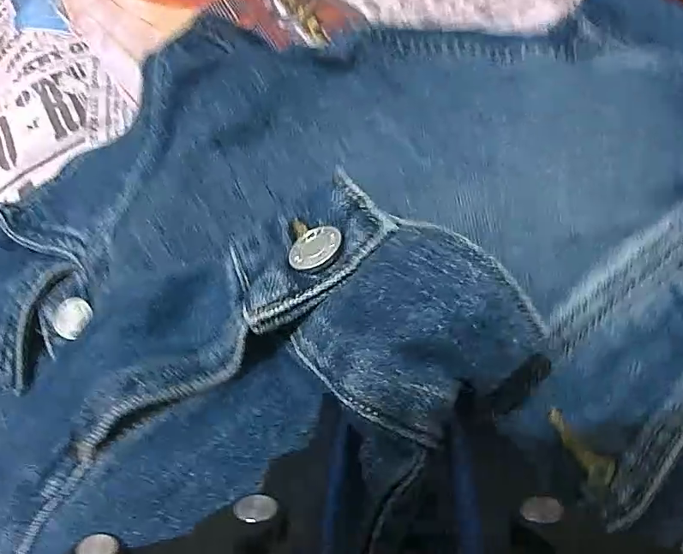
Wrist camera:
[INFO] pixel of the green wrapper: can't see any green wrapper
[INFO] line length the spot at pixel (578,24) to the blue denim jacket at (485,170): 11.1 cm
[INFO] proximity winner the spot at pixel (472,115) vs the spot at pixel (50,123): the spot at pixel (472,115)
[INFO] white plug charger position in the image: no white plug charger visible
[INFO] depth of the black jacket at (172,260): not in frame
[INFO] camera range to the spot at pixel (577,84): 18.3 cm
